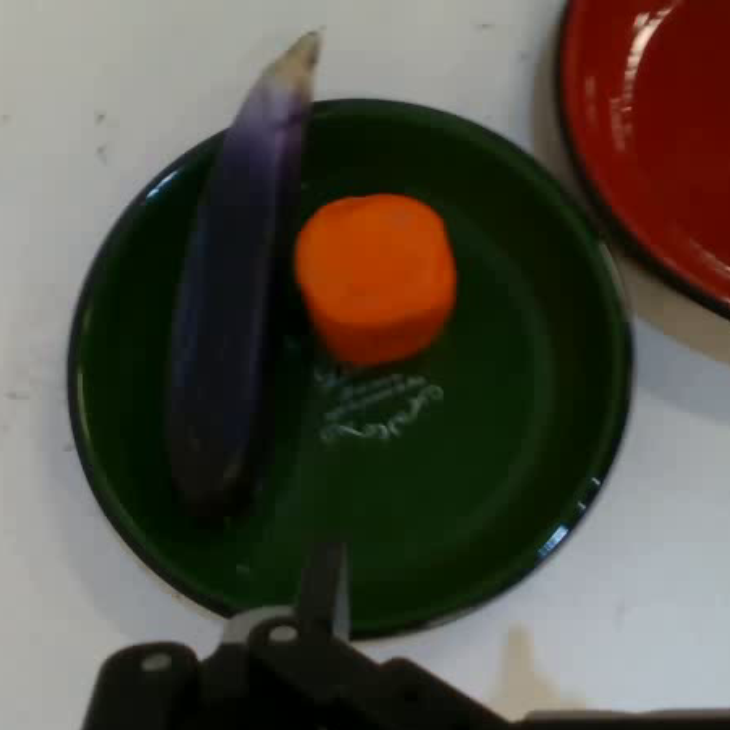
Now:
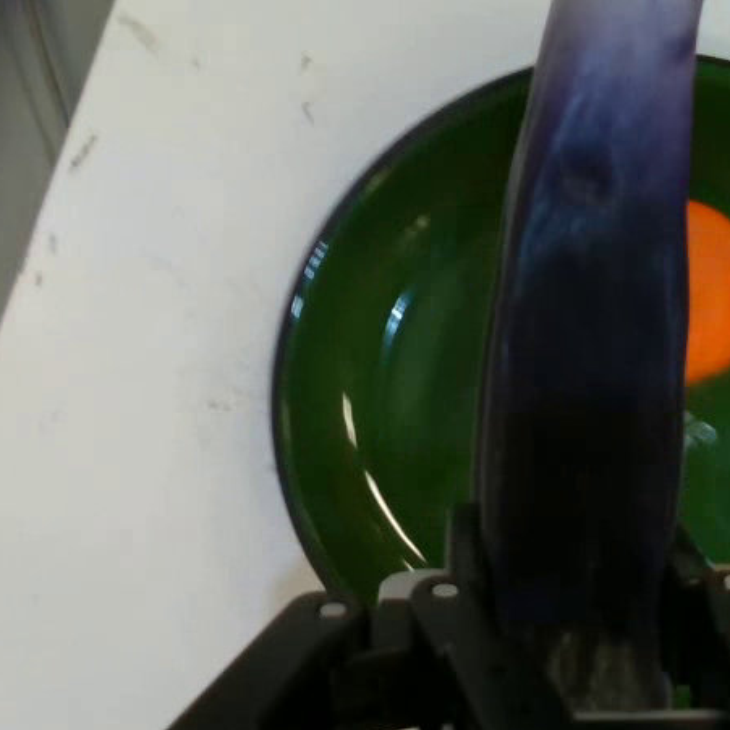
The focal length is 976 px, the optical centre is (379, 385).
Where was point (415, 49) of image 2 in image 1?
[193, 108]
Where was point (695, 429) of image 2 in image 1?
[422, 386]
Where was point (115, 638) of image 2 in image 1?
out of view
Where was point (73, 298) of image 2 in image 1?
out of view
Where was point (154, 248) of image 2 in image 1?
out of view
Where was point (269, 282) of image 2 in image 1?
[66, 290]
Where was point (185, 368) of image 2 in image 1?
out of view
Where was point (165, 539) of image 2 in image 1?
out of view
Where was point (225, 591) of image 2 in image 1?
[17, 559]
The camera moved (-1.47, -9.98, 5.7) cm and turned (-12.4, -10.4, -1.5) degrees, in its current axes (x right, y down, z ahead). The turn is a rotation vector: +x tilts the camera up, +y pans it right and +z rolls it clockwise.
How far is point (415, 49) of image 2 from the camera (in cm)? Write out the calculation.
Same point in image 1: (193, 108)
Lens distortion: small
Without the rotation = (193, 108) rotated by (12.4, 10.4, 1.5) degrees = (375, -135)
Shift in y = -135 − 49 = -184 px
Pixels from centre = -135 − 385 = -520 px
Depth = (focal length × move down − pixels from centre × move ahead) ÷ shift = (976 × (-9.98) − (-520) × 5.7) ÷ (-184) = (-9740.48 − (-2964)) ÷ (-184) = -6776.48 ÷ (-184) = 36.8 cm
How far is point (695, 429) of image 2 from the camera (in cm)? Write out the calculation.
Same point in image 1: (422, 386)
Lens distortion: small
Without the rotation = (422, 386) rotated by (12.4, 10.4, 1.5) degrees = (610, 172)
Shift in y = 172 − 429 = -257 px
Pixels from centre = 172 − 385 = -213 px
Depth = (focal length × move down − pixels from centre × move ahead) ÷ shift = (976 × (-9.98) − (-213) × 5.7) ÷ (-257) = (-9740.48 − (-1214.1)) ÷ (-257) = -8526.38 ÷ (-257) = 33.2 cm
